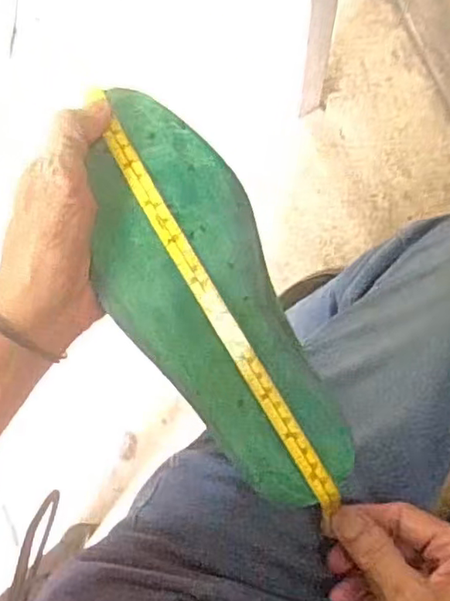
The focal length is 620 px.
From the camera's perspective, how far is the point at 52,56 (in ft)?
3.426

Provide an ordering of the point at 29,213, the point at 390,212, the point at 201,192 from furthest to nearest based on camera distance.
1. the point at 390,212
2. the point at 201,192
3. the point at 29,213

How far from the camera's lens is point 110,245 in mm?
347

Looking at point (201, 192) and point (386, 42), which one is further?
point (386, 42)

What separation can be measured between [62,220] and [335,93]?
2.418 ft

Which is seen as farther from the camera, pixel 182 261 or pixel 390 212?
pixel 390 212

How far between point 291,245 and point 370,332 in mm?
497

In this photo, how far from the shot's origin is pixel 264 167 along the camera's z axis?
96.6cm

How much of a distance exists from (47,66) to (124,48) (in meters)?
0.134

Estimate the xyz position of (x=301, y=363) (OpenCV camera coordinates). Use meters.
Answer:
(0.044, 0.036, 0.357)

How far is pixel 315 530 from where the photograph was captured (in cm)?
38.5

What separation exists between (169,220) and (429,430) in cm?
24.5

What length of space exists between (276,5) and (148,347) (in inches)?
31.94

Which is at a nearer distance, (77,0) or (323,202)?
(323,202)

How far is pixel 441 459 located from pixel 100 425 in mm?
613

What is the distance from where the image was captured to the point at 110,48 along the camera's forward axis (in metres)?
1.037

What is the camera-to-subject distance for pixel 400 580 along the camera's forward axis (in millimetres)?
321

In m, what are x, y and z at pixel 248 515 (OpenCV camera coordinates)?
(0.015, 0.139, 0.390)

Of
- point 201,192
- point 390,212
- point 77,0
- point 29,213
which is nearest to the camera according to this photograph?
point 29,213

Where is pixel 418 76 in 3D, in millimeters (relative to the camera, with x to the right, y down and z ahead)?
(285, -328, 952)

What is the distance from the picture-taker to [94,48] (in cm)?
104.0

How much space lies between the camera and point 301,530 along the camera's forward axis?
0.386 meters

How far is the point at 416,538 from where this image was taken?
0.358m
